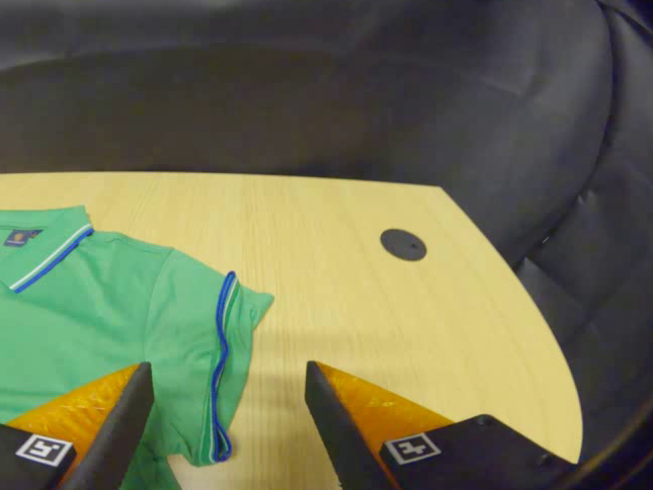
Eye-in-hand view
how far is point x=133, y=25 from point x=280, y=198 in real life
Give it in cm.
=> 29.4 cm
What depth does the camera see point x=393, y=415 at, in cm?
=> 10.2 cm
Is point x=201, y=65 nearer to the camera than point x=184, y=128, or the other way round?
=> Point x=201, y=65
